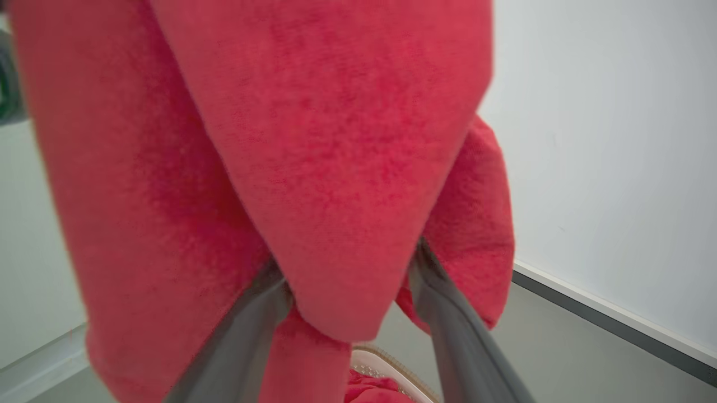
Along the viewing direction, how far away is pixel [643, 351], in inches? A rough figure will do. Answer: The depth is 20 in.
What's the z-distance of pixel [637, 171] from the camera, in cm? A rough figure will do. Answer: Roughly 43 cm.
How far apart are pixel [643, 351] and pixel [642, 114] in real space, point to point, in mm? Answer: roughly 440 mm
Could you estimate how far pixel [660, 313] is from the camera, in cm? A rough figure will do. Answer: About 50 cm.
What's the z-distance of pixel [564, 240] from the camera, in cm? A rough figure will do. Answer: It's 59 cm away.
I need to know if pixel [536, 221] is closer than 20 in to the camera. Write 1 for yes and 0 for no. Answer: 0
